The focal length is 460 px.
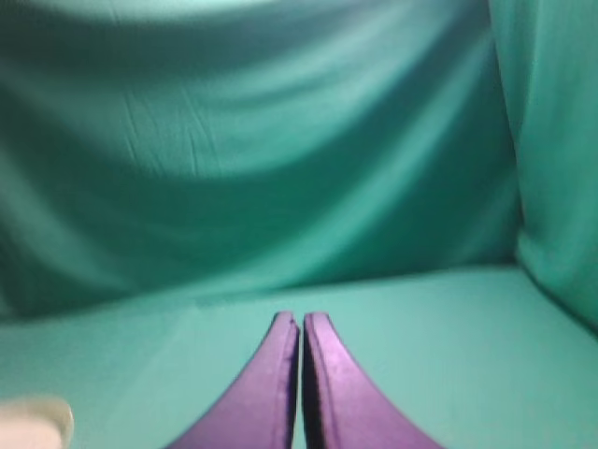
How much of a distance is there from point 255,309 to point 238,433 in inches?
25.18

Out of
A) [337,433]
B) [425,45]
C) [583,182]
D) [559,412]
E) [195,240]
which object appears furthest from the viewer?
[195,240]

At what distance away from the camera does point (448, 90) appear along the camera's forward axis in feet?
2.04

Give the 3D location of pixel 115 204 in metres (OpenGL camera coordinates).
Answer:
(-0.294, 0.005, -0.730)

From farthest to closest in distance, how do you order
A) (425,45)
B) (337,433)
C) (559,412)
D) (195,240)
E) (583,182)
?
(195,240)
(425,45)
(583,182)
(559,412)
(337,433)

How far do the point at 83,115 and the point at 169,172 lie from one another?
150 millimetres

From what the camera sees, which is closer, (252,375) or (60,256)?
(252,375)

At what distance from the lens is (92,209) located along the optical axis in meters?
0.74

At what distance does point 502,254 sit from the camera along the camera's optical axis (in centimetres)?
66.5

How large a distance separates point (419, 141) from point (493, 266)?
0.21m

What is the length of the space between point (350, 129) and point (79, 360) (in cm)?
50.3

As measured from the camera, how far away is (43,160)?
0.72 m

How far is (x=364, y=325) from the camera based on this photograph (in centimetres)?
58.3

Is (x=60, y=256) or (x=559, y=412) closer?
(x=559, y=412)

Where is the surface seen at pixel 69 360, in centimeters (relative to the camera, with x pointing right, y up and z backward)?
(-33.0, -21.8, -65.9)

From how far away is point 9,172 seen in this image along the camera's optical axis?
2.410 feet

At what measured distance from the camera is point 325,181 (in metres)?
0.68

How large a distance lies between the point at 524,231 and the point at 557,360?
0.761 feet

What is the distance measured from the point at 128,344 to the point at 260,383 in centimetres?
66.0

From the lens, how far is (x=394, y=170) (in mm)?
658

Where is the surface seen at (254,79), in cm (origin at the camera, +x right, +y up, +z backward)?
(-6.5, 17.9, -64.4)

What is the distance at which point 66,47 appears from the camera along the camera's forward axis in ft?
2.17

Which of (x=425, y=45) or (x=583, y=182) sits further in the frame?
(x=425, y=45)
